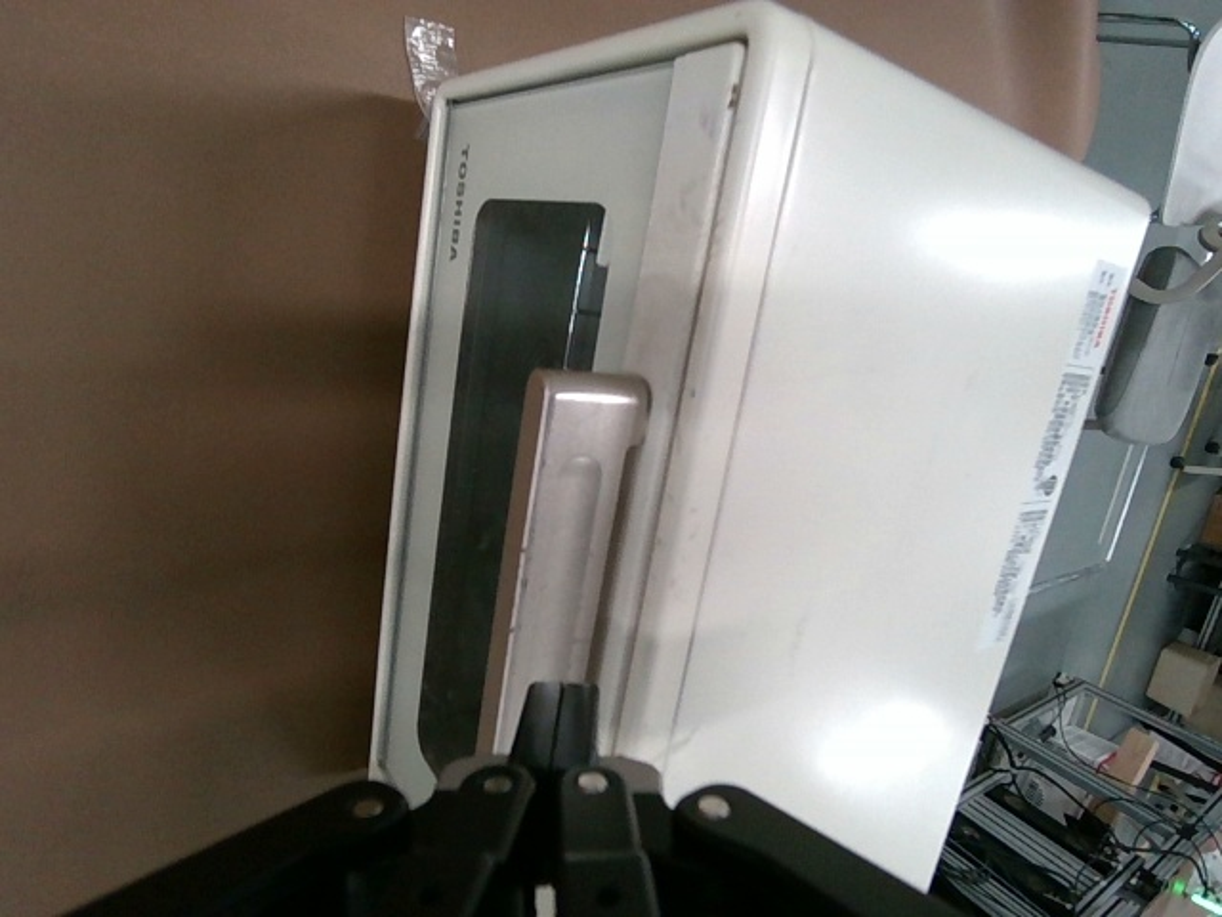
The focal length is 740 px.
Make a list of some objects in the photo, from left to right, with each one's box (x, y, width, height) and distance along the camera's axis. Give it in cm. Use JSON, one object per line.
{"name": "white toaster oven", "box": [372, 4, 776, 884], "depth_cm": 16.7}
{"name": "clear plastic wrapper", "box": [405, 17, 53, 105], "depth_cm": 30.4}

